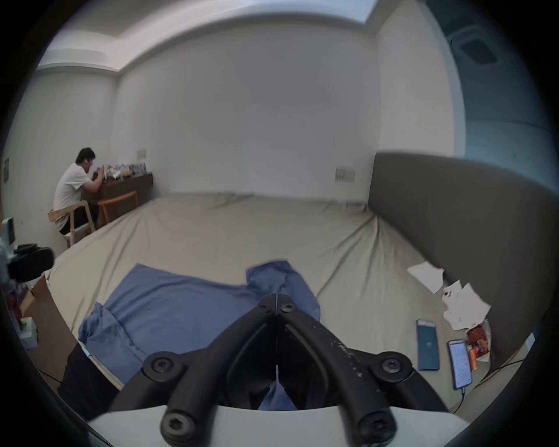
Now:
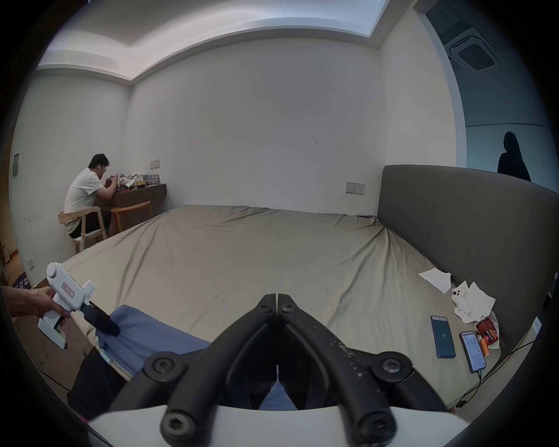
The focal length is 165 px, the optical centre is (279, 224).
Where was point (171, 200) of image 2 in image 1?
[157, 189]
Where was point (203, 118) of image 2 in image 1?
[188, 104]
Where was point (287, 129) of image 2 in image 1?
[273, 112]
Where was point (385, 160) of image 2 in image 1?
[377, 146]
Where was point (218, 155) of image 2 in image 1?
[203, 141]
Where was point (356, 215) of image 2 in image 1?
[346, 201]
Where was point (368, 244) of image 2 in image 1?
[354, 233]
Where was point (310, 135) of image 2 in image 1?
[297, 118]
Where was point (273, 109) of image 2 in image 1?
[259, 92]
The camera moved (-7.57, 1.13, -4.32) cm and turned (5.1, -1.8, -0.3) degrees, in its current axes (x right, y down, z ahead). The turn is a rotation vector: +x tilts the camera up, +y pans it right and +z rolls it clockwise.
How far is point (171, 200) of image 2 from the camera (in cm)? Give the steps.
Match in image 1: (157, 189)
Lens distortion: too large to triangulate
Depth by eye ≈ 163.7 cm
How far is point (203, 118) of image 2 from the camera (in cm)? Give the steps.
Match in image 1: (188, 104)
Lens distortion: too large to triangulate
Depth by eye ≈ 131.2 cm
